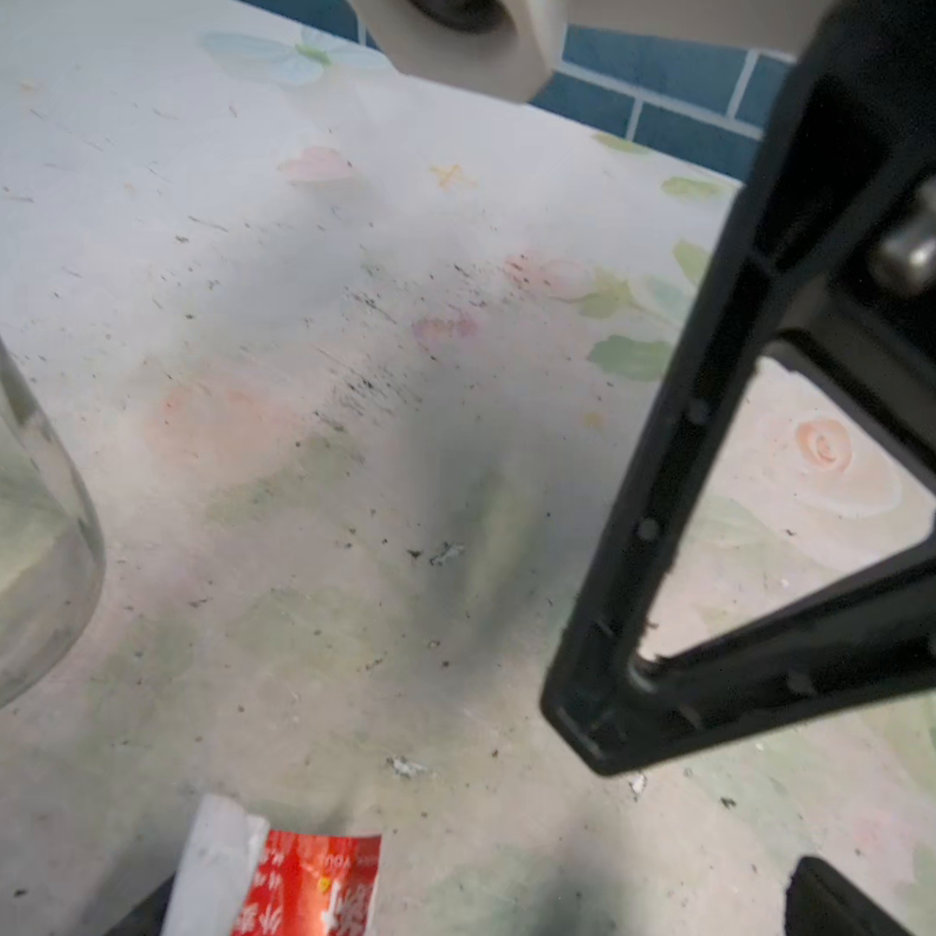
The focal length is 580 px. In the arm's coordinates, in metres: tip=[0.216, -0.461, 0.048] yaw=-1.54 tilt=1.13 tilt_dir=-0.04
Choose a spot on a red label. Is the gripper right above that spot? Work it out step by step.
Red label: at (302, 921)
Spot straight below the gripper: (473, 901)
Gap right in the picture: about -0.032 m
Gap up in the picture: about -0.005 m
Picture right, in the arm's axes = (cos(yaw), sin(yaw)) = (cos(-1.54), sin(-1.54)) = (0.031, -1.000)
Picture up, in the arm's axes = (-sin(yaw), cos(yaw)) = (1.000, 0.031)
Move = gap right * picture right + gap up * picture up = -0.032 * (0.031, -1.000) + (-0.005) * (1.000, 0.031) = (-0.006, 0.032) m
New position = tip + move = (0.216, -0.461) + (-0.006, 0.032) = (0.210, -0.429) m
Length of the move = sqrt((-0.006)^2 + 0.032^2) = 0.033 m
Lined up (within 0.02 m)? 0.033 >= 0.02, so no
